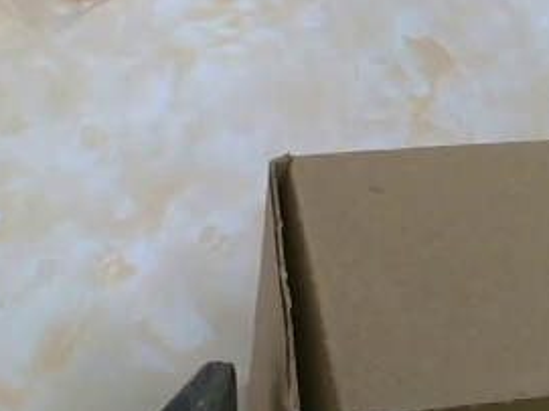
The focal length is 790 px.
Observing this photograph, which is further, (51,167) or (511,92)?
(511,92)

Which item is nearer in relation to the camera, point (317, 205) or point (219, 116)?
point (317, 205)

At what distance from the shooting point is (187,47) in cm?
27.4

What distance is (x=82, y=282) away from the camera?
0.720 feet

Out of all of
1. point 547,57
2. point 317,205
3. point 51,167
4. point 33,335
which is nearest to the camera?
point 317,205

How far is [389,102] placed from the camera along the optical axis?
0.268 meters

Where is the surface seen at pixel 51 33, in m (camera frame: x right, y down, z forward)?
(-0.075, -0.058, 0.273)

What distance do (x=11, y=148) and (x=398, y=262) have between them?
15.8 cm

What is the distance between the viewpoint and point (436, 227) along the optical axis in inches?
5.04

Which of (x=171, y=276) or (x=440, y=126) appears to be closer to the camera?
(x=171, y=276)

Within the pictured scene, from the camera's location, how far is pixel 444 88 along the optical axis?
27.3 centimetres

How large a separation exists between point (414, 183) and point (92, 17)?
0.180 m

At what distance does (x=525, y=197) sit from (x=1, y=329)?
0.142m

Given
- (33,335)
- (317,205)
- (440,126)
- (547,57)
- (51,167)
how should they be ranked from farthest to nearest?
1. (547,57)
2. (440,126)
3. (51,167)
4. (33,335)
5. (317,205)

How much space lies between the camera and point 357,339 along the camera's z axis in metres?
0.116

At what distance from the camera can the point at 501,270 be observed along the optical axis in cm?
12.4

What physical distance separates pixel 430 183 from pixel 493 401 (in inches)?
1.54

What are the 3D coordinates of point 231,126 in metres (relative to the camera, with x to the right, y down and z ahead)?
(-0.014, -0.025, 0.256)

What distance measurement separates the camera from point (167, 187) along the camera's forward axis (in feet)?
0.788

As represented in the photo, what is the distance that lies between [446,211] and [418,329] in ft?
0.074

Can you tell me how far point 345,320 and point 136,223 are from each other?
126mm

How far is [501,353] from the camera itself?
0.115m

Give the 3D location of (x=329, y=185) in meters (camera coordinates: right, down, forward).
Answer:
(0.009, -0.003, 0.132)
